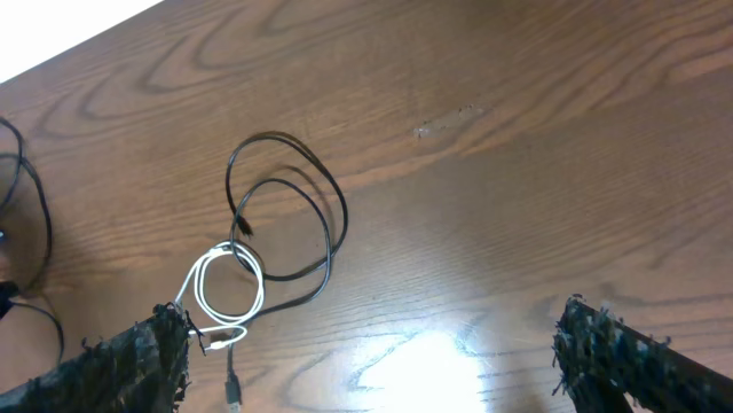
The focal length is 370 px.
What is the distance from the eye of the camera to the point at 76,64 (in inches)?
21.90

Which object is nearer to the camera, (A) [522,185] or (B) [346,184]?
(A) [522,185]

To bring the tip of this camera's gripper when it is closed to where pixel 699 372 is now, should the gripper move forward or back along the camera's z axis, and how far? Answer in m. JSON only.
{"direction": "back", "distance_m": 0.034}

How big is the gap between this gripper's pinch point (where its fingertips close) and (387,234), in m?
0.36

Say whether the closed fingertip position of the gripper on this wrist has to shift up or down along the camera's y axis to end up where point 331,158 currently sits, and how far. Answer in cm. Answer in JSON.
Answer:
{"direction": "up", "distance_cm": 9.2}

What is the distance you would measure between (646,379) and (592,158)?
0.40 m

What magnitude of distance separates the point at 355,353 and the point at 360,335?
0.02 meters

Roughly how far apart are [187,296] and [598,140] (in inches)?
21.52

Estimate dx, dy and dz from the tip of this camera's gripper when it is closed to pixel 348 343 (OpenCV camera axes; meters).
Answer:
(-0.017, 0.137, 0.365)

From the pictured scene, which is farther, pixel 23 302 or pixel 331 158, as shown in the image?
pixel 23 302

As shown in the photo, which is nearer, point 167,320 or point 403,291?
point 167,320

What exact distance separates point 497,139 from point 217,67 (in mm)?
380

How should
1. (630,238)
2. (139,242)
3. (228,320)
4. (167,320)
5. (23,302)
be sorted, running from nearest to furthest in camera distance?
1. (167,320)
2. (630,238)
3. (228,320)
4. (139,242)
5. (23,302)

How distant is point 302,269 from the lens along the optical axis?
1.553ft

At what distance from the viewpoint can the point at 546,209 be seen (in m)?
0.41

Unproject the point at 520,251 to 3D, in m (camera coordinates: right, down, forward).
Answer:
(0.178, 0.053, 0.418)

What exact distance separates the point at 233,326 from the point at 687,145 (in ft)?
1.86

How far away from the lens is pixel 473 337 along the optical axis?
42.8 cm

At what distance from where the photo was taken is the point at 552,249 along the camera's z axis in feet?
1.35

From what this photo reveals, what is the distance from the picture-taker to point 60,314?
1.821 feet

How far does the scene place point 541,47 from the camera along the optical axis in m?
0.42

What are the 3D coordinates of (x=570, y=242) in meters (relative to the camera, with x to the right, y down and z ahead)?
(0.229, 0.042, 0.407)

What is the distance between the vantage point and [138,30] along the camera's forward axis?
0.53m

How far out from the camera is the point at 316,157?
47.2 centimetres

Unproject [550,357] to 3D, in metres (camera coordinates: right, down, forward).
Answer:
(0.208, 0.170, 0.410)

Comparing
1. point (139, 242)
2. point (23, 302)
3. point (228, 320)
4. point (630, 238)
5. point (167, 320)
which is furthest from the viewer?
point (23, 302)

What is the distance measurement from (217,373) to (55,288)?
294mm
